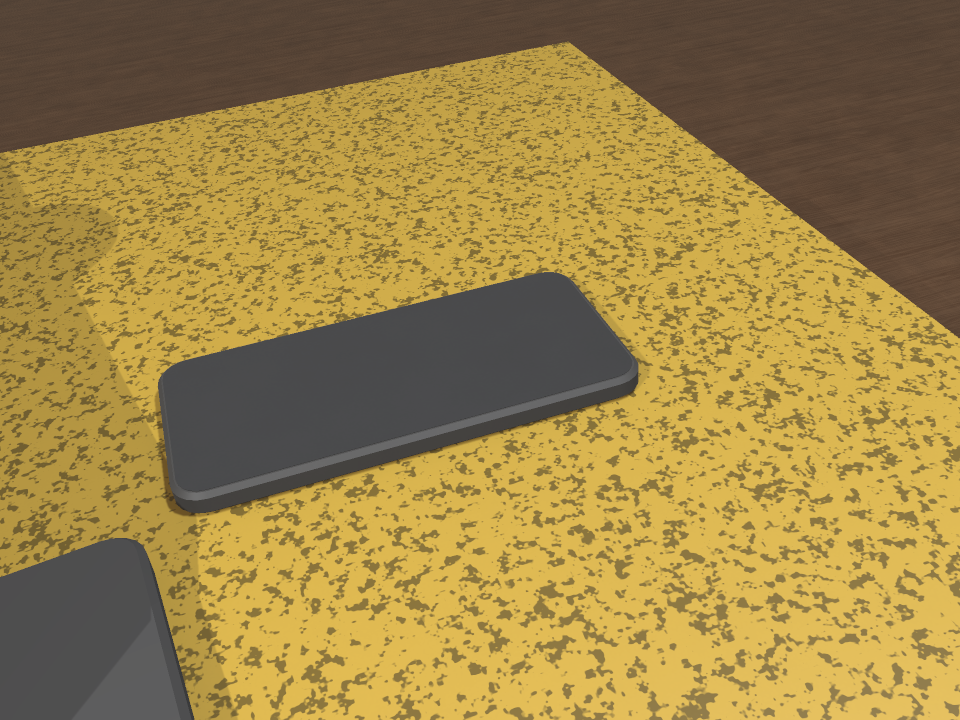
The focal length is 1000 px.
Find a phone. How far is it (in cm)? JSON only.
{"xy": [384, 388], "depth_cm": 31.2}
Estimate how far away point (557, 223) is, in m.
0.405
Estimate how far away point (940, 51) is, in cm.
223.0
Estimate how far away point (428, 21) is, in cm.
267.3
